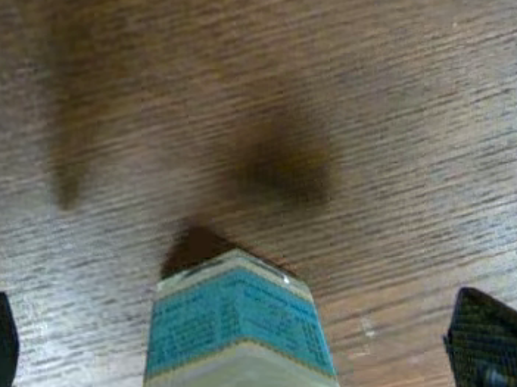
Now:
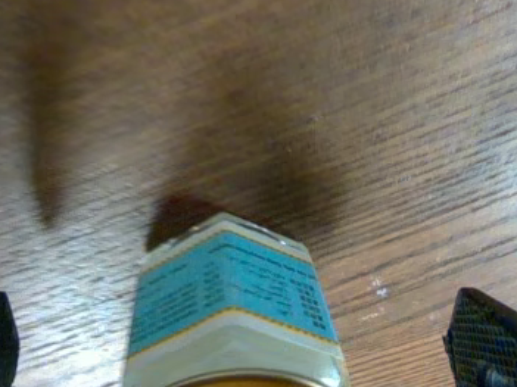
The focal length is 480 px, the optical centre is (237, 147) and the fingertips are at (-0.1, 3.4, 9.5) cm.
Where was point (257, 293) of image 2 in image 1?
[268, 328]
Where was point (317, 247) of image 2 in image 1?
[317, 288]
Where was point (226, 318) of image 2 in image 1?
[242, 349]
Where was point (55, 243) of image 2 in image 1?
[76, 264]
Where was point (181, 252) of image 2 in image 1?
[197, 283]
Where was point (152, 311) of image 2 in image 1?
[169, 336]
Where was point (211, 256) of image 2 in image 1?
[226, 290]
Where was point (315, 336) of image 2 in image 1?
[318, 371]
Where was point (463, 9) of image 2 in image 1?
[467, 89]
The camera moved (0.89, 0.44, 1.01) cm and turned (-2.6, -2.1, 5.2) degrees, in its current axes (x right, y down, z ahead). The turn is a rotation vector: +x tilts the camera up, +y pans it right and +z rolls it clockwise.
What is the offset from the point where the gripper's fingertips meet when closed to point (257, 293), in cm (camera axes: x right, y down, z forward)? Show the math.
Match in image 1: (268, 328)
Lens distortion: small
Corrected for the turn = (268, 328) rotated by (2.6, 2.1, -5.2) degrees = (300, 300)
Shift in x = 300 − 257 = 43 px
Pixels from centre = 300 − 237 = 63 px
Depth = (focal length × move right − pixels from centre × move ahead) / shift = (480 × 0.89 − 63 × 1.01) / 43 = (427.2 − 63.63) / 43 = 363.57 / 43 = 8.5 cm
Right of the camera = (x − centre x) × depth / focal length = (257 − 237) × 8.5 / 480 = 0.4 cm
Down from the camera = (y − centre y) × depth / focal length = (293 − 147) × 8.5 / 480 = 2.6 cm
From the fingertips = (right, down, depth) − fingertips = (0.4, 2.6, 8.5) − (-0.1, 3.4, 9.5) = (0.5, -0.8, -1.0) cm
Would closing now pinch that exact spot? maybe
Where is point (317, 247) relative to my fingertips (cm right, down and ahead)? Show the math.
Match in image 1: (317, 288)
Lens distortion: small
Corrected for the turn = (317, 288) rotated by (2.6, 2.1, -5.2) degrees = (346, 257)
Shift in x = 346 − 317 = 29 px
Pixels from centre = 346 − 237 = 109 px
Depth = (focal length × move right − pixels from centre × move ahead) / shift = (480 × 0.89 − 109 × 1.01) / 29 = (427.2 − 110.09) / 29 = 317.11 / 29 = 10.9 cm
Right of the camera = (x − centre x) × depth / focal length = (317 − 237) × 10.9 / 480 = 1.8 cm
Down from the camera = (y − centre y) × depth / focal length = (247 − 147) × 10.9 / 480 = 2.3 cm
From the fingertips = (right, down, depth) − fingertips = (1.8, 2.3, 10.9) − (-0.1, 3.4, 9.5) = (1.9, -1.1, 1.4) cm
Would closing now pinch that exact spot? no
